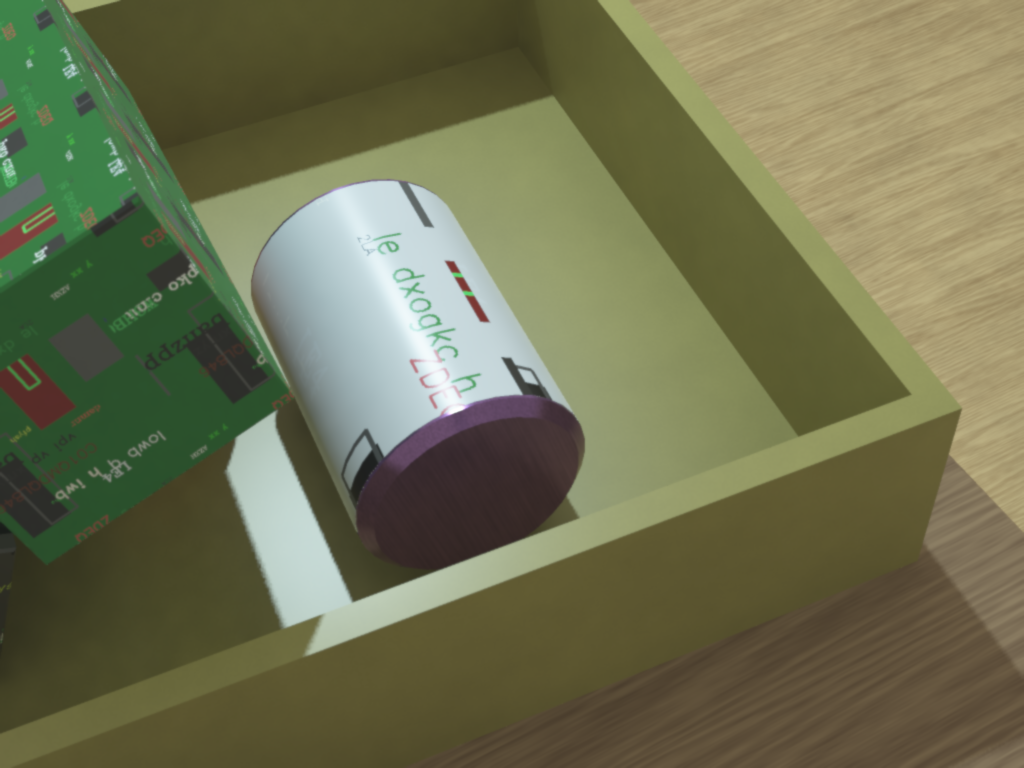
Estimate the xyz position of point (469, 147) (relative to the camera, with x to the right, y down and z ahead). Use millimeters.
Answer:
(-17, -94, 639)

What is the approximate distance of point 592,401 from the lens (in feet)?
1.810

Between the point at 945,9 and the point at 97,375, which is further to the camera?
the point at 945,9

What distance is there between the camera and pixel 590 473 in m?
0.531

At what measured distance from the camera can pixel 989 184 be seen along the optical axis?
5.602 feet

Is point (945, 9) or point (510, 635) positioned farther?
point (945, 9)

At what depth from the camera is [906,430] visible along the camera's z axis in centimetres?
44.9

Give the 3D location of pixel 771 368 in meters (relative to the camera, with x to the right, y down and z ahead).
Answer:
(0.087, -0.005, 0.542)

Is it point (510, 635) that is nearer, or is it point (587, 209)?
point (510, 635)

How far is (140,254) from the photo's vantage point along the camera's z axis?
369mm

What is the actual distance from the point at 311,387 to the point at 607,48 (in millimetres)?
184

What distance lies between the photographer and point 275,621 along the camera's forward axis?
49.7cm

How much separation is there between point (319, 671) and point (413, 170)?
0.884 feet

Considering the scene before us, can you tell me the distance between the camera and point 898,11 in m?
1.907

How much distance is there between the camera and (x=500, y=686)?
0.456 m

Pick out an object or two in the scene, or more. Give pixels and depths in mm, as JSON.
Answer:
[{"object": "can", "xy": [414, 376], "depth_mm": 464}]

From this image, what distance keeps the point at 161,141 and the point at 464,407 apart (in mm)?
246

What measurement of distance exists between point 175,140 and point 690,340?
22.5cm
